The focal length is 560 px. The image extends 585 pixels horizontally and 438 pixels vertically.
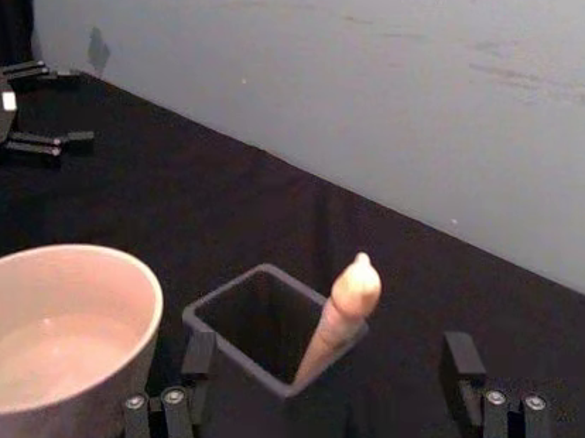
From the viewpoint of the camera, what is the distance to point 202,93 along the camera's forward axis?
0.714 meters

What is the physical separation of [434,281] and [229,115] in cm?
35.5

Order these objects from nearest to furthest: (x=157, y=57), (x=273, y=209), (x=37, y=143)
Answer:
(x=37, y=143)
(x=273, y=209)
(x=157, y=57)

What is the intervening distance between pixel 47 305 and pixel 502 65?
37.6cm

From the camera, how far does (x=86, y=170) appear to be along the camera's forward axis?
616mm

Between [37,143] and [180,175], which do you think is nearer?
[37,143]

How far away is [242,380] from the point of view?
217 mm

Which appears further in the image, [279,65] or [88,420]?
[279,65]

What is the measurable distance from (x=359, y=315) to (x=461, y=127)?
31.2 cm

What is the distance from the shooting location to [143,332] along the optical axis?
1.128 ft

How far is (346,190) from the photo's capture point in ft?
1.932

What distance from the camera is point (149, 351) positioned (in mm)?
304

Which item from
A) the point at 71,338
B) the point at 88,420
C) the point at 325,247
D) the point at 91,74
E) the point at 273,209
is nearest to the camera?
the point at 88,420

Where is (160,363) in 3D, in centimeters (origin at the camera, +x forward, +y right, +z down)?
(37.8, -8.7, 9.5)

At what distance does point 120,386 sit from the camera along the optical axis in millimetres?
288

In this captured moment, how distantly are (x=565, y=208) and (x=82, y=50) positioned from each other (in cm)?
76.9

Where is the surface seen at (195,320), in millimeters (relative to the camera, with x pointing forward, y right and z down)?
(231, -39, 41)

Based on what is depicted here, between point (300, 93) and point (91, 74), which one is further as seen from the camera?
point (91, 74)

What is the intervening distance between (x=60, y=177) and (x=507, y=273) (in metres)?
0.460

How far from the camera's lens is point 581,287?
0.457m

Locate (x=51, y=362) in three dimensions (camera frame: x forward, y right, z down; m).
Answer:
(0.354, -0.149, 0.088)

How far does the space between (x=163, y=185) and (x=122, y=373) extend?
0.330 meters

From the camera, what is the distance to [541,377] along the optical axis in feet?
1.220
